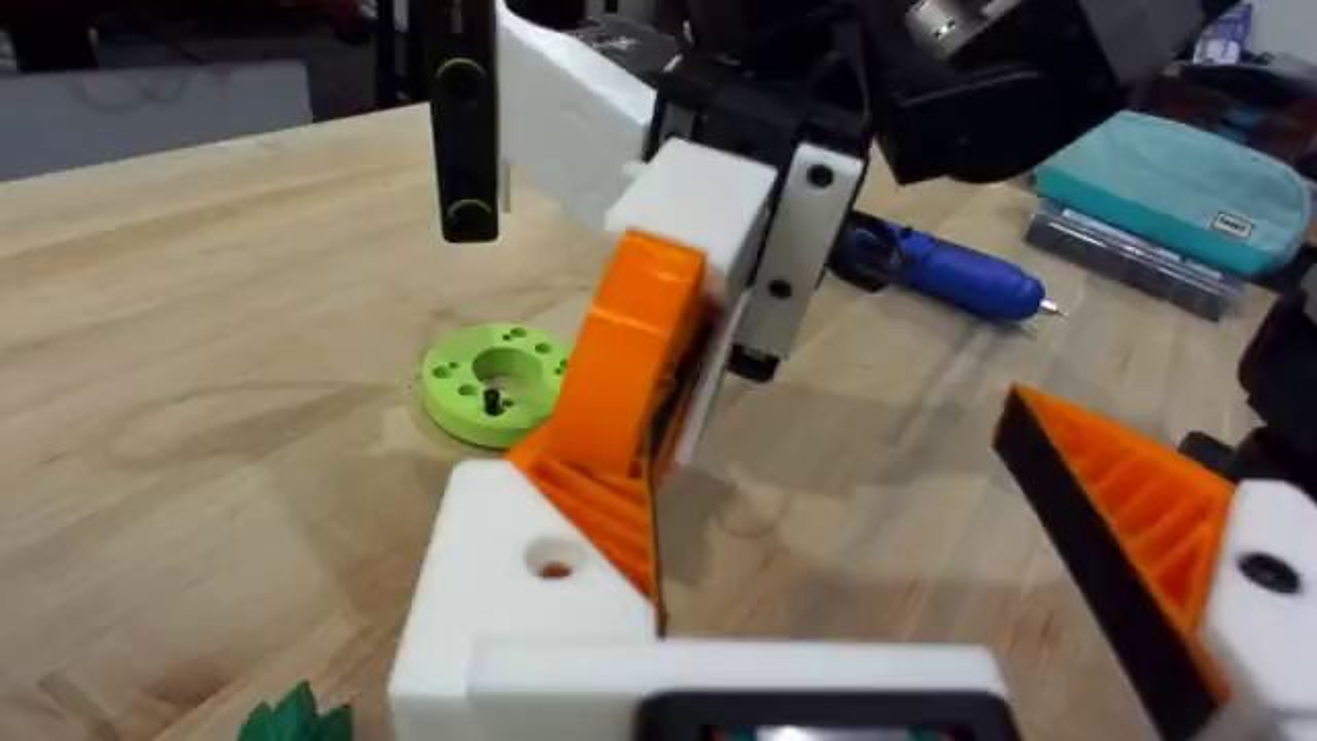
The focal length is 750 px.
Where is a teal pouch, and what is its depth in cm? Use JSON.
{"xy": [1155, 175], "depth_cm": 71.3}
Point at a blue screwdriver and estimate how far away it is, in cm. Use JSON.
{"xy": [885, 254], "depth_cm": 61.0}
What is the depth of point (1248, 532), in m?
0.114
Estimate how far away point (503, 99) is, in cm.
27.5
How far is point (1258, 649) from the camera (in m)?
0.098
